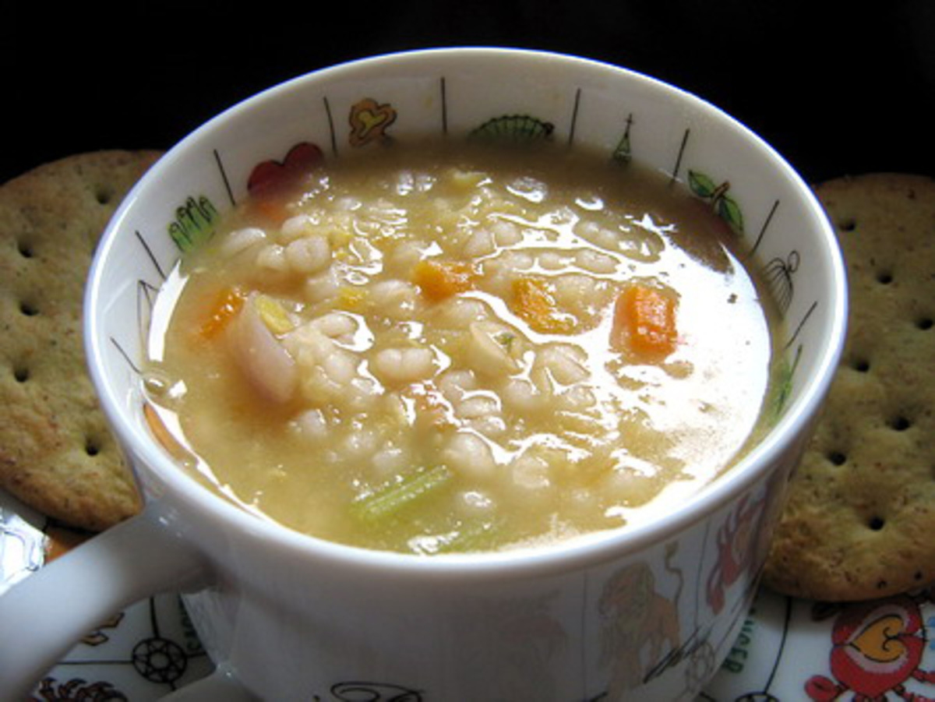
what depth is the orange carrot piece seen at [645, 322] at 241 millimeters
what depth is the mug rim at 193 millimeters
what depth is the green celery piece seen at [401, 494] at 219 millimeters
what depth is the spot at [905, 113] at 313 millimeters
